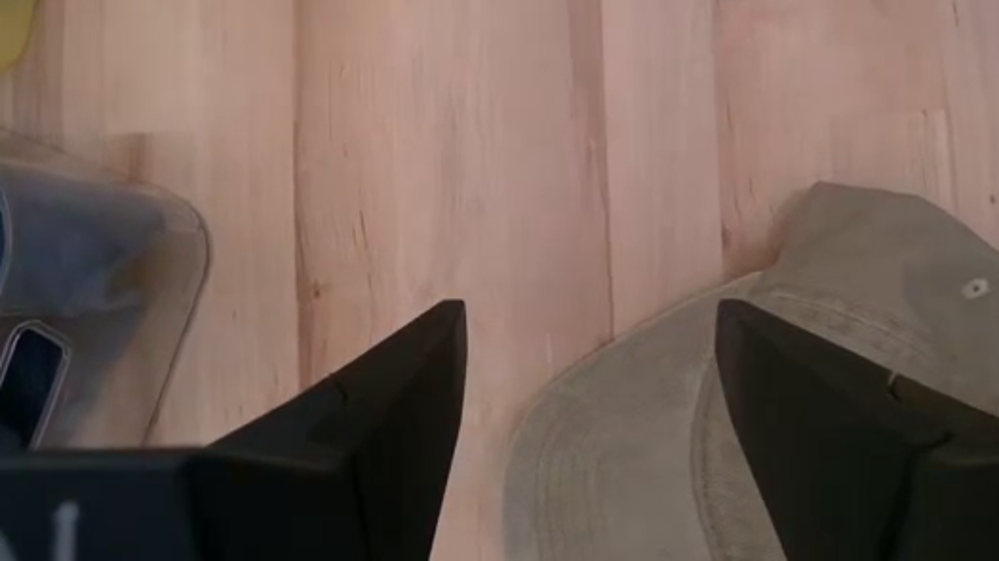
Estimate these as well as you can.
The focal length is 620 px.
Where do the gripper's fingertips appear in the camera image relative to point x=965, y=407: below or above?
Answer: Above.
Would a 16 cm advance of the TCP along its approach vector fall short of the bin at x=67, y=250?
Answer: No.
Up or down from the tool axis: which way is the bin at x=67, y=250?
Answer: Down.
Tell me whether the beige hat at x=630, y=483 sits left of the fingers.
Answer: No.
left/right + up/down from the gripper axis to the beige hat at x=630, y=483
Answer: Right 0.9 in and down 4.3 in.
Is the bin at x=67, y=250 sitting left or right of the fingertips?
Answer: Left.
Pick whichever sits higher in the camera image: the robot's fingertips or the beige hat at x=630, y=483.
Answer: The robot's fingertips.
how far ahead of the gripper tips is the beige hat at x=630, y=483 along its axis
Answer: Approximately 3.2 in.
